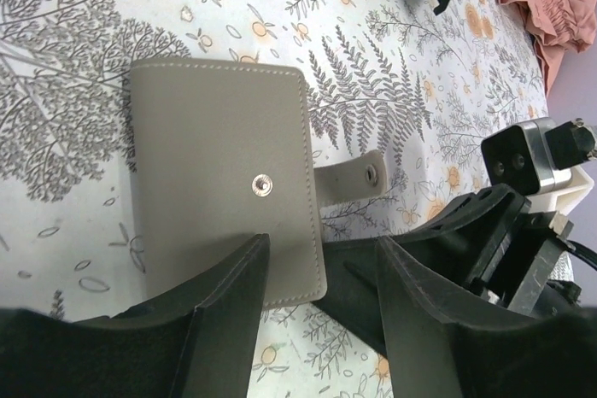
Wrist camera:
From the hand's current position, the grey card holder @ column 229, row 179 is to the left.
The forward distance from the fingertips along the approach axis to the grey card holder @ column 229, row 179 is 1.8 cm.
